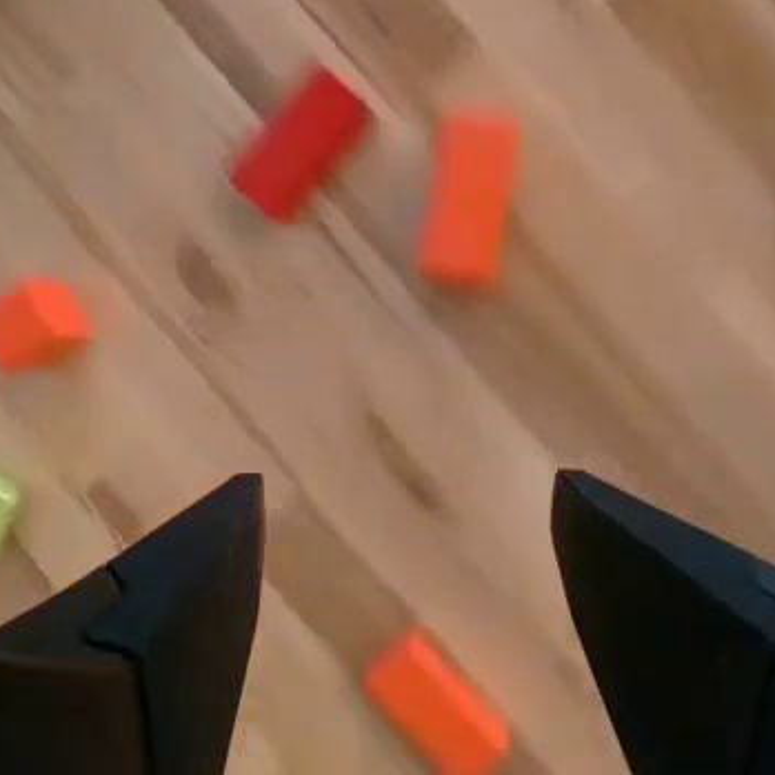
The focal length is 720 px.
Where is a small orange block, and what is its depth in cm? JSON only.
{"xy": [429, 702], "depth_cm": 30.4}
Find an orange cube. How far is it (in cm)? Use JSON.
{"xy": [36, 325], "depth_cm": 30.9}
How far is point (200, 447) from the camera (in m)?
0.328
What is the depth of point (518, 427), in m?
0.302
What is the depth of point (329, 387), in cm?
31.5
